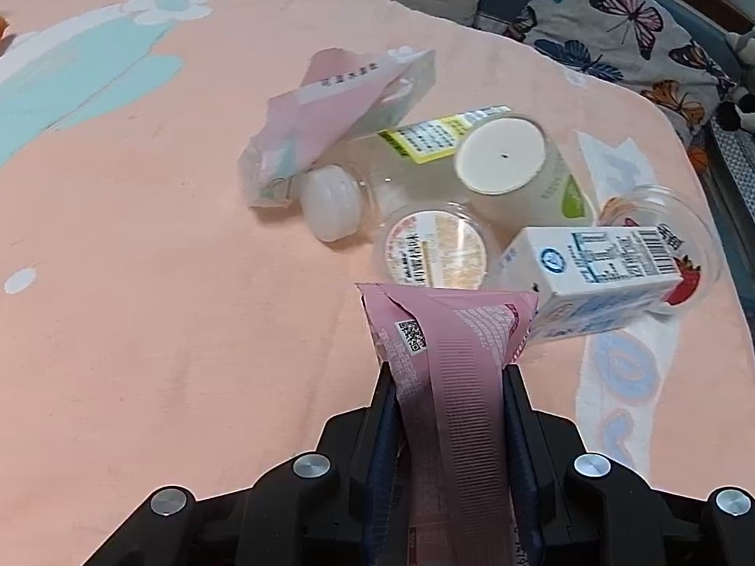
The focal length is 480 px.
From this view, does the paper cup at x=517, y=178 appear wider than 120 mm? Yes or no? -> no
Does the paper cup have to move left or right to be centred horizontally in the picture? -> left
